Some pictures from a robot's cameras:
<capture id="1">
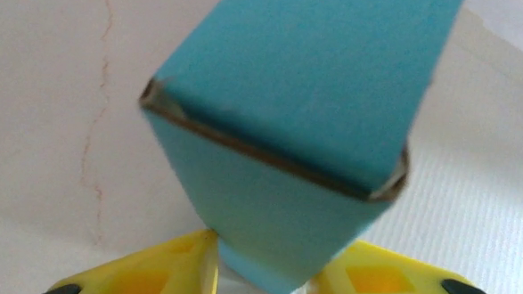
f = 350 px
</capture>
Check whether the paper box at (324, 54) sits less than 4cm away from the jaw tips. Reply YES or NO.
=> NO
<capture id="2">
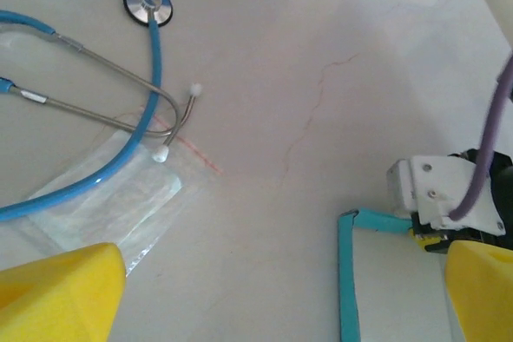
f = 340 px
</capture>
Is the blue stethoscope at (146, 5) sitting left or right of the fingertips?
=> Left
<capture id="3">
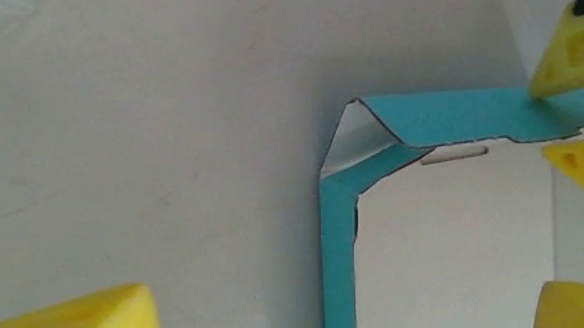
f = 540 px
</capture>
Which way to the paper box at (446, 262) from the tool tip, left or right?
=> Right
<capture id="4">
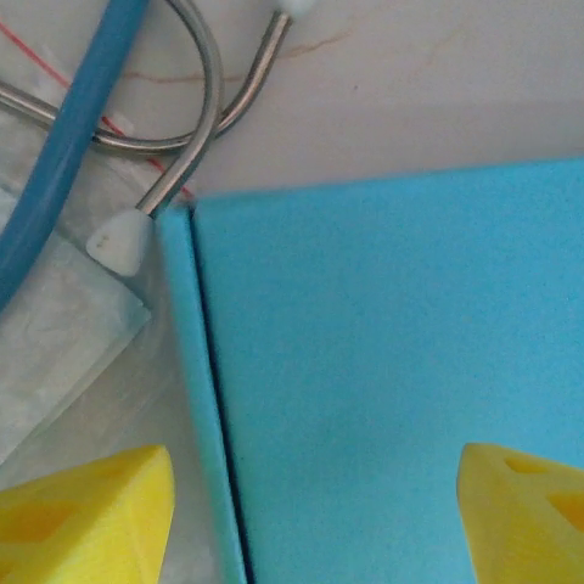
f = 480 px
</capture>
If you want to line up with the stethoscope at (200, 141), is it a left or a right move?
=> Left
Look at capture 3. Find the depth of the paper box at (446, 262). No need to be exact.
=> About 21cm
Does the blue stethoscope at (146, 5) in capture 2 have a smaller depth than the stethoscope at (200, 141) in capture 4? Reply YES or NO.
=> NO
